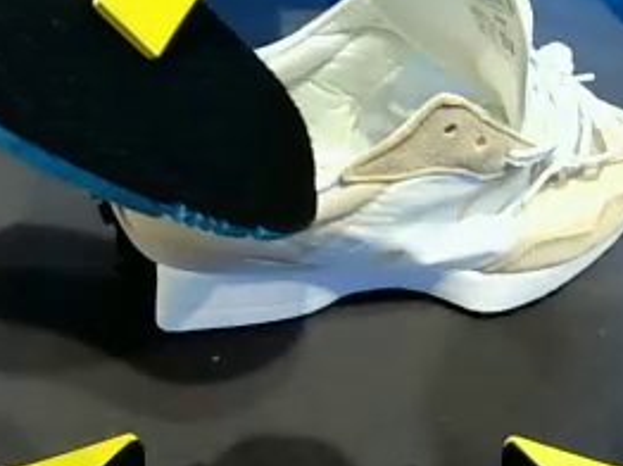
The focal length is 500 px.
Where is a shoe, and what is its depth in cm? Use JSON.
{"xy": [481, 177], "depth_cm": 17.7}
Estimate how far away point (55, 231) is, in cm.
24.9
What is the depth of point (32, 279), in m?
0.233
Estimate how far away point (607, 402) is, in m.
0.216
